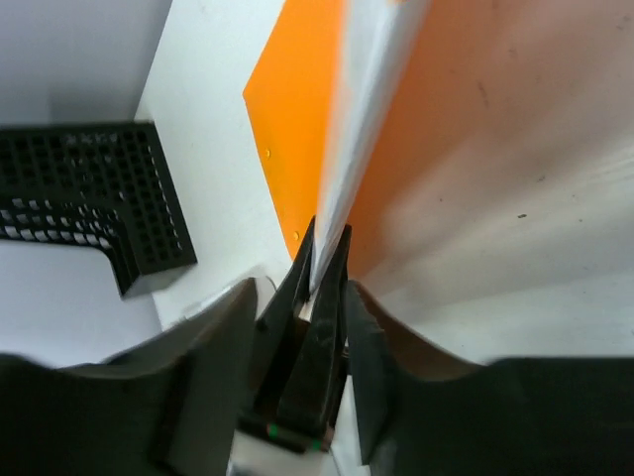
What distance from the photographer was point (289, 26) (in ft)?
1.045

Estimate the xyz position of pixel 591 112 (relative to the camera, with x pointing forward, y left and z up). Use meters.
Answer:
(0.173, -0.124, 0.059)

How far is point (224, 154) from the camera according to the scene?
47.7 centimetres

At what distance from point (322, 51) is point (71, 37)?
0.415m

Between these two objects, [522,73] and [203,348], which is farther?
[522,73]

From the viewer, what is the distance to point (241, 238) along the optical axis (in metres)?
0.490

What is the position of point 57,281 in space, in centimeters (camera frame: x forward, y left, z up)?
(86.8, 58.6, -8.4)

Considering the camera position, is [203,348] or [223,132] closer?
[203,348]

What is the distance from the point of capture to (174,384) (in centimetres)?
6.0

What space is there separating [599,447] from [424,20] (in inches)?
9.88

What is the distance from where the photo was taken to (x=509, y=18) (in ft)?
0.627

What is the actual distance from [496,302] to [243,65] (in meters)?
0.333

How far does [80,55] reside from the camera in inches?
21.41

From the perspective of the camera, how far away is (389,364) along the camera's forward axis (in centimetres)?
7.0

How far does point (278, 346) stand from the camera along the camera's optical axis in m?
0.213

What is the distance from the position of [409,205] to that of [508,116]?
85 millimetres

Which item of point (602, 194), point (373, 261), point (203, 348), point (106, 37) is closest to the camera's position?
point (203, 348)

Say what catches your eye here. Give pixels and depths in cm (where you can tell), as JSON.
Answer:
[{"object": "blurred white card", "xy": [367, 129]}, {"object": "desk", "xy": [208, 149], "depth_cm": 51.1}, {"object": "black rack", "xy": [99, 199], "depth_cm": 58.1}, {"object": "orange sheet", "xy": [297, 110], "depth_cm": 33.3}]
